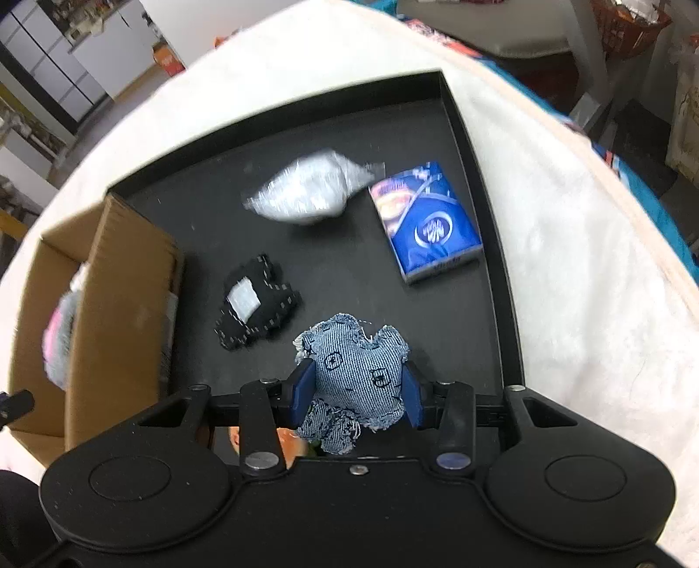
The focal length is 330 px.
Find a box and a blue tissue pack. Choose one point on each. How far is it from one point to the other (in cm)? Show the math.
Box: pixel (122, 284), depth ≈ 17.9 cm
Blue tissue pack: pixel (426, 219), depth ≈ 18.7 cm
Offset across the image ≈ 20.3 cm
Depth offset = 18.7 - 17.9 = 0.8 cm
Straight-line distance = √(offset across the image² + depth offset²) = √(20.3² + 0.8²) = 20.3 cm
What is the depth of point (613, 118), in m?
0.411
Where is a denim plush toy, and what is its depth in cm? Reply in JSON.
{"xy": [358, 363], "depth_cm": 13.0}
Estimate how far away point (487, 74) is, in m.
0.236
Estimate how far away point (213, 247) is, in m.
0.253
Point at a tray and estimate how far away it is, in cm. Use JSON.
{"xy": [472, 176], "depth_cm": 19.3}
